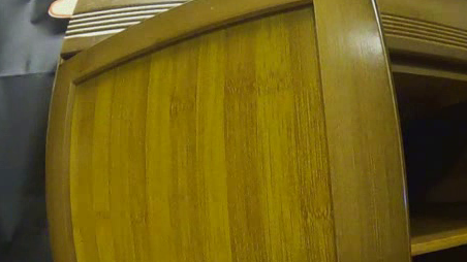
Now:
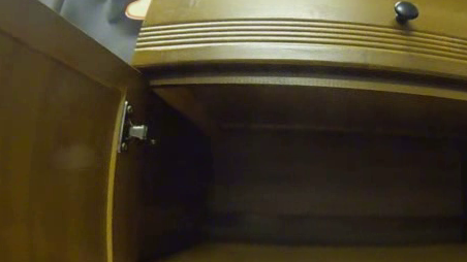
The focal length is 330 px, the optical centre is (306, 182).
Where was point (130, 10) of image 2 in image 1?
[54, 9]
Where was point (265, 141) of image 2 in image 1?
hidden
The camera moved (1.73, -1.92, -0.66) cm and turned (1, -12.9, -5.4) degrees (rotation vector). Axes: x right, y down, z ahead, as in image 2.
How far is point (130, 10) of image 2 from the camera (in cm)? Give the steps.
In image 1: (54, 9)
Lens distortion: too large to triangulate
Estimated depth ~ 62.2 cm
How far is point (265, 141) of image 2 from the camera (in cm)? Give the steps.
In image 1: hidden, so can't triangulate
Estimated depth ~ 59.4 cm
